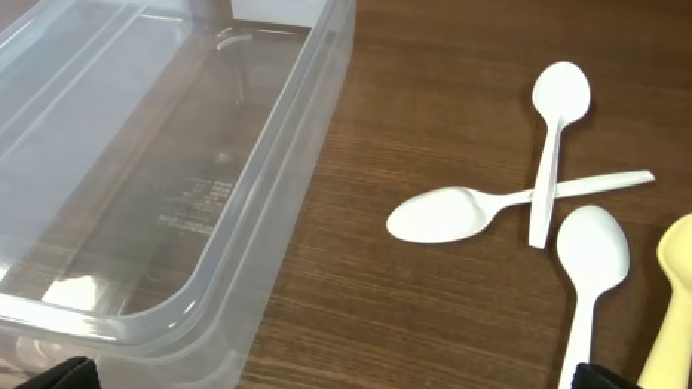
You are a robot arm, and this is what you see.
- distance from camera to the spot at pixel (x=186, y=190)?
- roughly 283 millimeters
- Is it the spot at pixel (x=642, y=17) or the spot at pixel (x=691, y=235) that's closer to the camera?
- the spot at pixel (x=691, y=235)
- Of the spot at pixel (x=171, y=210) and the spot at pixel (x=67, y=131), which lies nearer to the camera?
- the spot at pixel (x=171, y=210)
- Using depth, how far is the spot at pixel (x=691, y=235) from the spot at pixel (x=171, y=210)?
- roughly 280 millimeters
- distance from camera to the spot at pixel (x=370, y=287)?
- roughly 243 millimeters
- Find the distance between the spot at pixel (x=128, y=156) and the camera.
- roughly 301 millimeters
